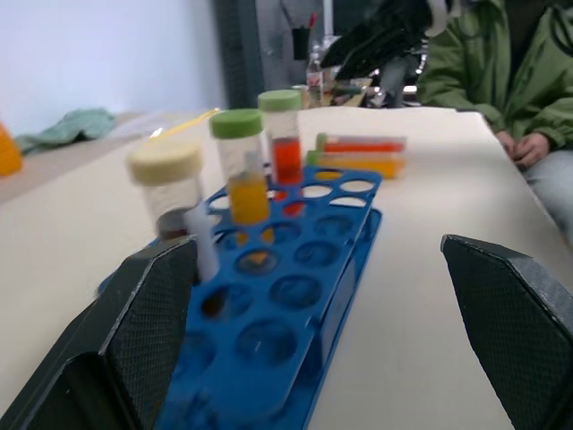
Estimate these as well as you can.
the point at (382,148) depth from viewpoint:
41.6 centimetres
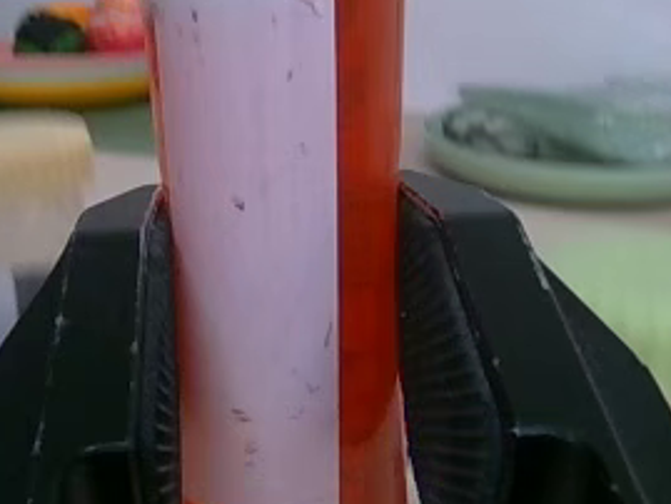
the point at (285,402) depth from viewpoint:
9.2 centimetres
